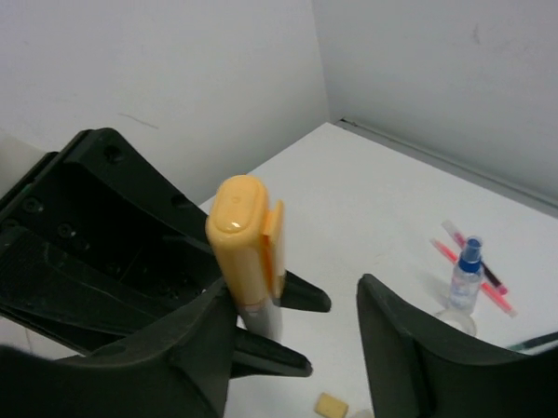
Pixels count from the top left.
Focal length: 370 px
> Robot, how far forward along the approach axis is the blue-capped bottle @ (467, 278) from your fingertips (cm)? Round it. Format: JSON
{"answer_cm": 14}
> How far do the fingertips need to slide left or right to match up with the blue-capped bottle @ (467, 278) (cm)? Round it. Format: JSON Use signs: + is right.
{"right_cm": 18}
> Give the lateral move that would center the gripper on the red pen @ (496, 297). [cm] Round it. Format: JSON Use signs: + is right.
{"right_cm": 25}
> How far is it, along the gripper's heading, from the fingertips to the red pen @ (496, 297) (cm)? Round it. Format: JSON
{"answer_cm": 16}
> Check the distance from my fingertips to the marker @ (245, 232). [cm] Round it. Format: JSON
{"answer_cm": 7}
